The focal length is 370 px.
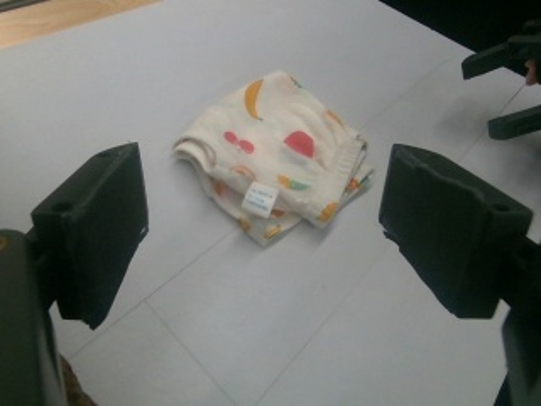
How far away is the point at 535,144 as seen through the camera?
431 millimetres

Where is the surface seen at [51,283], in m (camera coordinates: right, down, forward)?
(-0.047, 0.017, 0.074)

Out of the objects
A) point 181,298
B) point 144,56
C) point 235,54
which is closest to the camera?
point 181,298

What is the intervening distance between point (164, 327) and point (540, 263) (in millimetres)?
201

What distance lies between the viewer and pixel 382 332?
25.7 cm

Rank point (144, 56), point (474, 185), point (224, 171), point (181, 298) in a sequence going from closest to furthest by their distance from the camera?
point (474, 185)
point (181, 298)
point (224, 171)
point (144, 56)

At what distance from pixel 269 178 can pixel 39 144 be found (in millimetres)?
189

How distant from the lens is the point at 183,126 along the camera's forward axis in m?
0.330

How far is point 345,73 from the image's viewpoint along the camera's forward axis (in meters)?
0.437

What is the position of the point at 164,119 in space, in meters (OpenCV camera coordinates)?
(-0.098, -0.077, 0.331)

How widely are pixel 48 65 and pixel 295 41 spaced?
11.07 inches

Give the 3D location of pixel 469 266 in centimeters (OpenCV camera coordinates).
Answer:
(4.3, 1.4, 8.4)

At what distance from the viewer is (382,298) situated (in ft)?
0.895

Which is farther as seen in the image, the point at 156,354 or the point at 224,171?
the point at 224,171

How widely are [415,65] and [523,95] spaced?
140 mm

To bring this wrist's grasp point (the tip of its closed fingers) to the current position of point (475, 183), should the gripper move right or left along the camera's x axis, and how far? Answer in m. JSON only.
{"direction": "right", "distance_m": 0.051}

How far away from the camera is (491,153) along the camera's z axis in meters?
0.406

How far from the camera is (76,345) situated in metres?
0.205

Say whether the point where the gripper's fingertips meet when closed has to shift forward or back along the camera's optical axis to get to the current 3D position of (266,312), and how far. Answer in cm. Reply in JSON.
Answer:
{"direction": "forward", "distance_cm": 13.8}

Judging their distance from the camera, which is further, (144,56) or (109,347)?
(144,56)

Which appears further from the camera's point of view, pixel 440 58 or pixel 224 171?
pixel 440 58

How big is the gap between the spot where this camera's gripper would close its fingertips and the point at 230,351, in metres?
0.153

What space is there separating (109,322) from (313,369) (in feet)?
0.427

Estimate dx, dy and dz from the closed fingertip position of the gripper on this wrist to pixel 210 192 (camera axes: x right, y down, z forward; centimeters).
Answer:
(-4.2, -0.4, 17.6)

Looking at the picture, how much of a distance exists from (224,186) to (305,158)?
0.077 m

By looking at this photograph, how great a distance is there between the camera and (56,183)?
0.266 m

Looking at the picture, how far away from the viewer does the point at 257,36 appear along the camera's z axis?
17.65 inches
